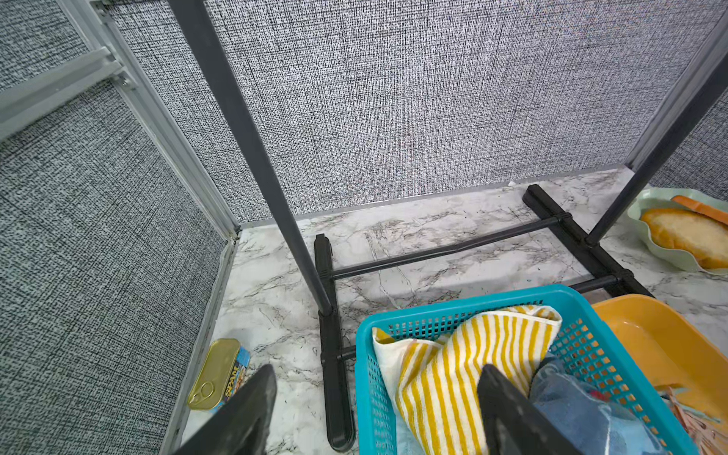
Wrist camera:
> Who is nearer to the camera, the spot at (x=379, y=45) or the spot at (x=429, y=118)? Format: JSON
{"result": "spot at (x=379, y=45)"}
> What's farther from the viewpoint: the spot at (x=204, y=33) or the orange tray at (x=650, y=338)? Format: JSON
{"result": "orange tray at (x=650, y=338)"}
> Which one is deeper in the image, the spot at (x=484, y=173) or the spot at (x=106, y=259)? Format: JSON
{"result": "spot at (x=484, y=173)"}
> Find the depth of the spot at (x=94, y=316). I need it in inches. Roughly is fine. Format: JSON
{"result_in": 14}
